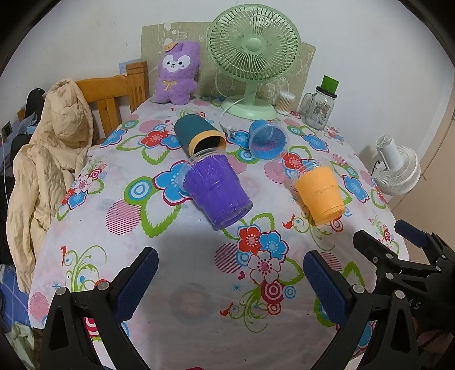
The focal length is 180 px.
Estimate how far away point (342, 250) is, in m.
0.220
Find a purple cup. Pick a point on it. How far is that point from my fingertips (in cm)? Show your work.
Where the fingertips would meet: pixel (229, 244), depth ≈ 13.1 cm
Purple cup: pixel (207, 176), depth ≈ 19.3 cm
Ahead = object depth - fingertip depth = 19.3 - 13.1 = 6.2 cm
Right of the fingertips ≈ -2.4 cm
Down from the fingertips ≈ -5.9 cm
Total distance = √(ahead² + right² + down²) = √(6.2² + (-2.4)² + (-5.9)²) = 8.9 cm
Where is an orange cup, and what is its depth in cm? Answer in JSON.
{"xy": [315, 183], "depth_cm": 22.5}
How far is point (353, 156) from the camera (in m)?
0.428
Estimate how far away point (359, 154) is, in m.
0.713
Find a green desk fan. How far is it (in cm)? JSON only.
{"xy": [263, 51], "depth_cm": 27.4}
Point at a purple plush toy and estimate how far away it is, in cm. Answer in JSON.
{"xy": [179, 63], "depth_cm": 38.6}
